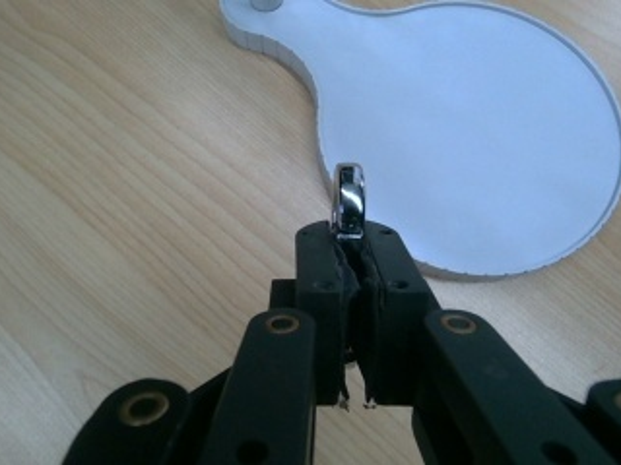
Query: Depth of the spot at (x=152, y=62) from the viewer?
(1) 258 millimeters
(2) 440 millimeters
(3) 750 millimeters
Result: 1
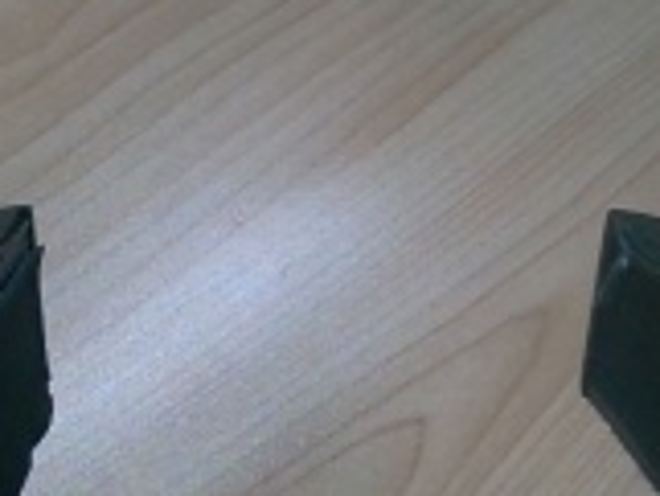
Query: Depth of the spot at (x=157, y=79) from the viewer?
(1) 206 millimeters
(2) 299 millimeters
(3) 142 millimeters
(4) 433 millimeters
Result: 1
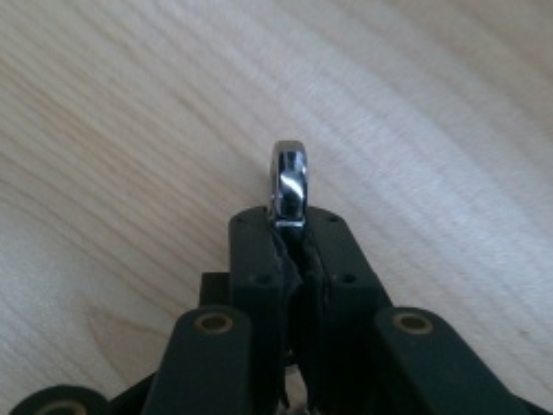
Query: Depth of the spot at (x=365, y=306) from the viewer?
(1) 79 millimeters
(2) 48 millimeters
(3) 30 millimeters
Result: 1
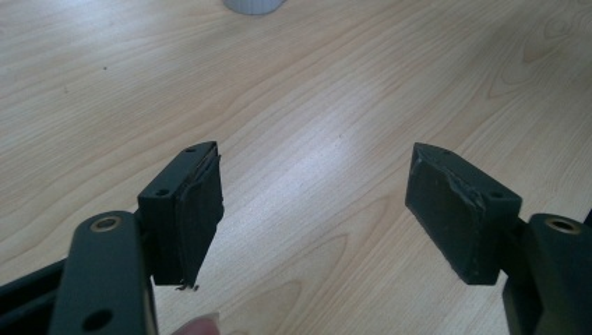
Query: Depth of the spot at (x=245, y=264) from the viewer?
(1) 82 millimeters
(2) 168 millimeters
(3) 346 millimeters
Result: 2
